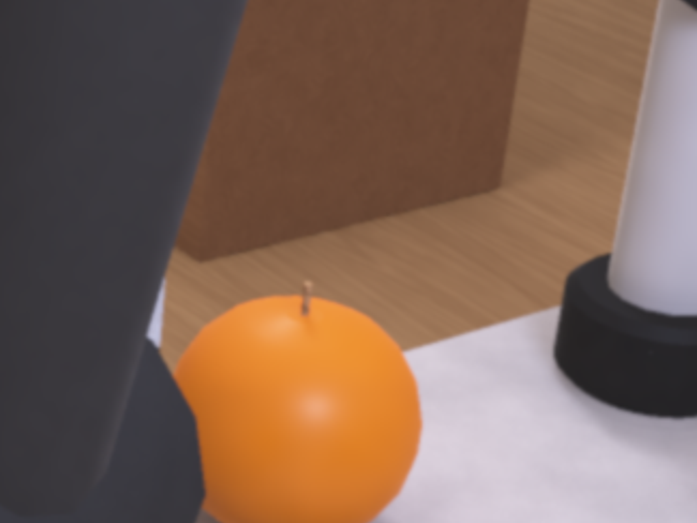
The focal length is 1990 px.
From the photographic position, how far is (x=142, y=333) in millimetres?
323

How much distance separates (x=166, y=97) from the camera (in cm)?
28.7

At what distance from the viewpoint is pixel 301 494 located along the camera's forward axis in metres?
0.57

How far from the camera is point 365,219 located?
2.93m

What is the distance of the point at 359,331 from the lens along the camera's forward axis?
585 millimetres
